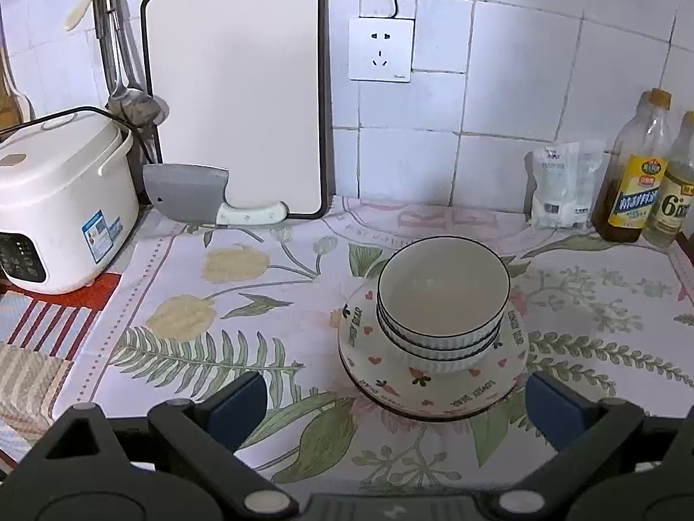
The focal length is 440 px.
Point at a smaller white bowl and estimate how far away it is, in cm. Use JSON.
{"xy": [443, 290], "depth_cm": 39.6}
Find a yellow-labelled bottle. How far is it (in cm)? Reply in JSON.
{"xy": [689, 150], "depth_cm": 55.5}
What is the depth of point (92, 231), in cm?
49.8
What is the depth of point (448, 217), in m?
0.68
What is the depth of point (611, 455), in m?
0.07
